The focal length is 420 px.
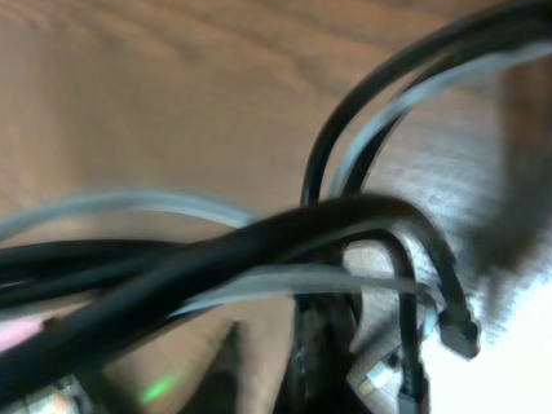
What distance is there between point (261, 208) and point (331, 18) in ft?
0.308

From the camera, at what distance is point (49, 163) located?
0.415 m

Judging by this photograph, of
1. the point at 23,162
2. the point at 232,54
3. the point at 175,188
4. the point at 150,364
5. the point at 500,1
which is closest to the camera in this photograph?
the point at 500,1

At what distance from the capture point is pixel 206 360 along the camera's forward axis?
0.300 meters

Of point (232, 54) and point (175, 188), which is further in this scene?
point (175, 188)

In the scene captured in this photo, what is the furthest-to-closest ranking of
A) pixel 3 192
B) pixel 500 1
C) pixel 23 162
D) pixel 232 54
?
pixel 3 192, pixel 23 162, pixel 232 54, pixel 500 1

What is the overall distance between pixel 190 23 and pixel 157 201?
4.81 inches

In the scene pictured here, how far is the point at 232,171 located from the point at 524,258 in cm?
13.7

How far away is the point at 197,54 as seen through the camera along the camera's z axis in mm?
211

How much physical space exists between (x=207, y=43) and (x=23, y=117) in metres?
0.324

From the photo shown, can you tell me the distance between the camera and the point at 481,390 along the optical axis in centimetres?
15.4

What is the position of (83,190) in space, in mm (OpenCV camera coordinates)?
(-174, -15, 372)

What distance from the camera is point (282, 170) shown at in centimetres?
19.2

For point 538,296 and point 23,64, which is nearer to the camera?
point 538,296

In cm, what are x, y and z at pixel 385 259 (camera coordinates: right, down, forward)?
(4.3, 2.1, 16.7)

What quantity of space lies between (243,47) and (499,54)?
0.350 ft

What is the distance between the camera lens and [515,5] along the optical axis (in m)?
0.114

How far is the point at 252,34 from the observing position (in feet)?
0.596

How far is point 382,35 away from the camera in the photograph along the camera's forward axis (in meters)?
0.142

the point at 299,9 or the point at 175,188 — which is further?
the point at 175,188

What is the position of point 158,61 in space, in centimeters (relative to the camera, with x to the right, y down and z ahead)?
(-6.7, -8.2, 23.6)

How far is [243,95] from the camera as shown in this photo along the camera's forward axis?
196 mm

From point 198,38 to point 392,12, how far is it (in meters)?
0.105
